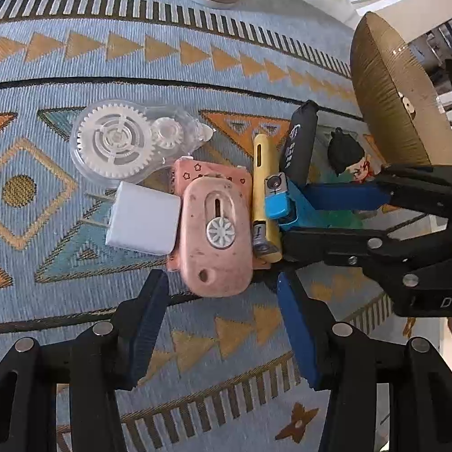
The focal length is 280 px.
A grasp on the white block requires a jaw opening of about 29 millimetres.
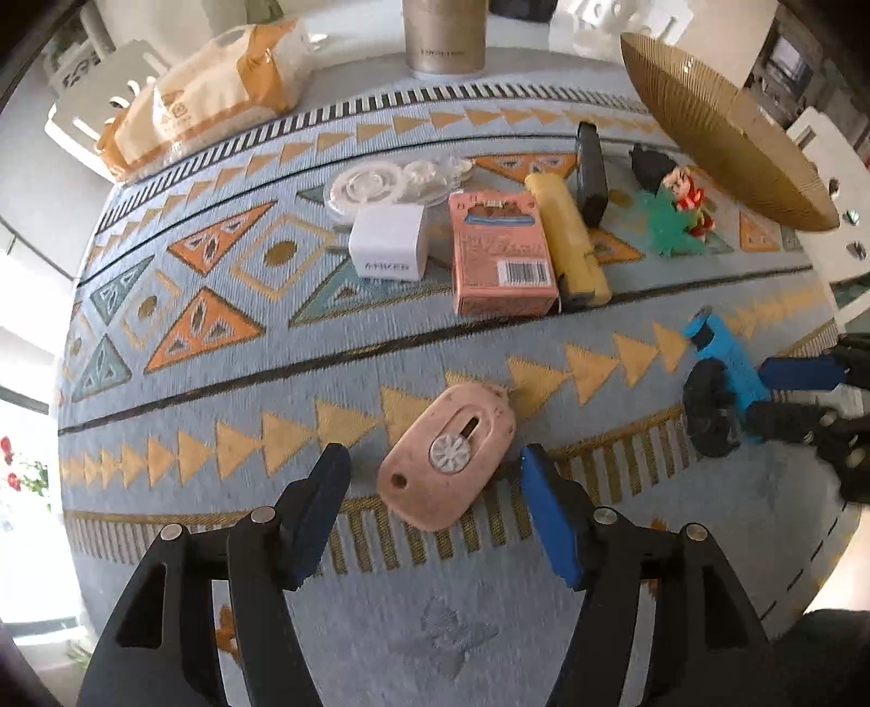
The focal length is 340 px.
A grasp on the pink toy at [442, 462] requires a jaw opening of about 33 millimetres.
